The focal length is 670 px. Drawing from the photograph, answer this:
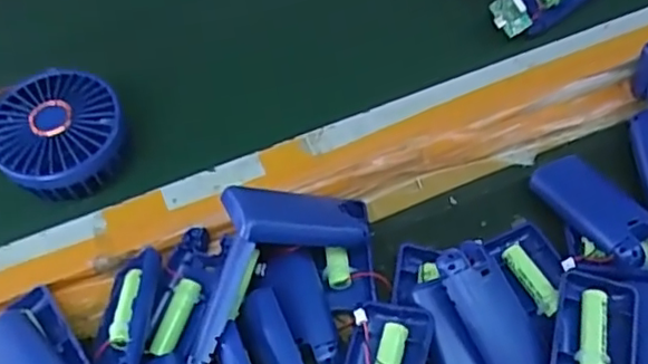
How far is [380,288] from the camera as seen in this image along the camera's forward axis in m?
0.415

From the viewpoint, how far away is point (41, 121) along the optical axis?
44.1 centimetres

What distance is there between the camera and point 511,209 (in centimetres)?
46.0

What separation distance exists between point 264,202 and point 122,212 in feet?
0.358

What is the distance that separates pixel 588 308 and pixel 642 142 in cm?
14.3

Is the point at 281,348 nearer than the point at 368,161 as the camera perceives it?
Yes

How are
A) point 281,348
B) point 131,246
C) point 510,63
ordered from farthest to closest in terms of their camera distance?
point 510,63 → point 131,246 → point 281,348

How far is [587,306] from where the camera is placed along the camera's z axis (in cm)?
38.9

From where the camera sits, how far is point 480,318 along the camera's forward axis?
37.6cm

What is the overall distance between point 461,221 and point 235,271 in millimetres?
164

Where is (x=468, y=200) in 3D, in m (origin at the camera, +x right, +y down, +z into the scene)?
(0.101, 0.013, 0.464)

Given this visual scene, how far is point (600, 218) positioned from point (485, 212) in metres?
0.075

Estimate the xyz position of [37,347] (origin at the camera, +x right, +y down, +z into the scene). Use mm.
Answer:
(-162, 94, 378)

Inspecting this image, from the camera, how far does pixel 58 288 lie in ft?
1.391

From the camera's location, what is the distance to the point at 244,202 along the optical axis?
1.275 ft

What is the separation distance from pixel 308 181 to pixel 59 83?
0.182 m

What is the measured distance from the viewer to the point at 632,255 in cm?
39.9

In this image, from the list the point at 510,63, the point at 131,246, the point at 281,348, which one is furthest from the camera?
the point at 510,63

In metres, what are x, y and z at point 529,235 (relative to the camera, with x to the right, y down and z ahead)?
(0.135, 0.035, 0.437)

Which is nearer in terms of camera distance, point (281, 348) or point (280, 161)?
point (281, 348)

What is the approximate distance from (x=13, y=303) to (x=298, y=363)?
0.589 feet

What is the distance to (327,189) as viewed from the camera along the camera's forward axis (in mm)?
451

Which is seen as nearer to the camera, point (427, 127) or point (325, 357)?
point (325, 357)
